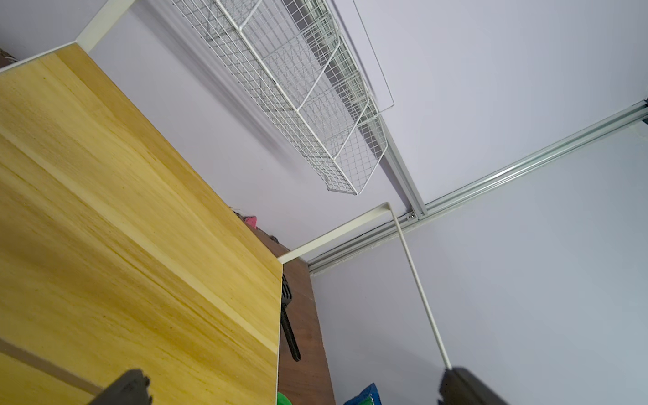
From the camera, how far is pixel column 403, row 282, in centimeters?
about 89.9 centimeters
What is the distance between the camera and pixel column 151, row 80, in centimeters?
about 49.7 centimeters
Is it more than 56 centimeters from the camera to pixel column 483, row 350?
yes
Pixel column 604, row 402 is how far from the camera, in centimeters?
about 65.8 centimeters
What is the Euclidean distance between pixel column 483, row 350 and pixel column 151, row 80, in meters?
about 0.885 meters
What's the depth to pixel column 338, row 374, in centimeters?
about 85.9 centimeters
